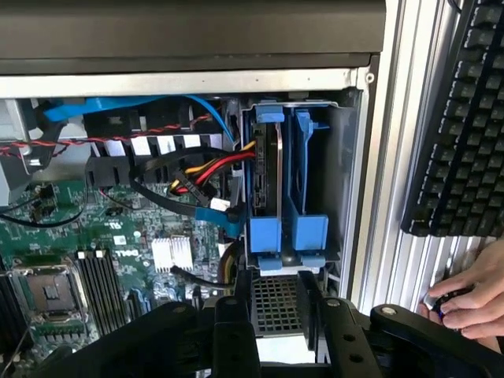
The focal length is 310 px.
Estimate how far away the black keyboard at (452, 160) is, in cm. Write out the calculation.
Physical size ≈ 21.6 cm
Edges: (452, 45), (452, 235)
Size in the image = 235 − 45 = 190 px
Depth = focal length × physical size ÷ size in the image = 310 × 21.6 ÷ 190 = 35.2 cm
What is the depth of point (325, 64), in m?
0.17
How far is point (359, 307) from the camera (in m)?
0.45
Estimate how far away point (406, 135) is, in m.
0.36
